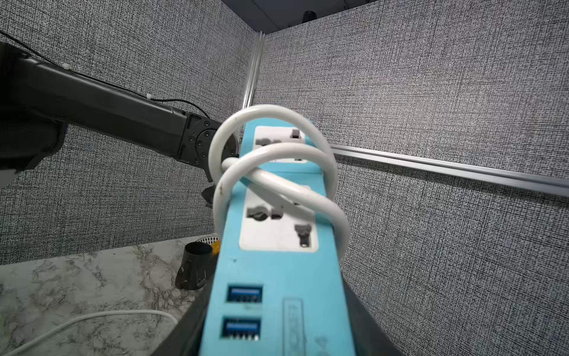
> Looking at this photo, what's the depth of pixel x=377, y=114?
0.631 m
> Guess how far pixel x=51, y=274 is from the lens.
0.520 m
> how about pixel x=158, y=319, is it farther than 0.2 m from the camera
yes
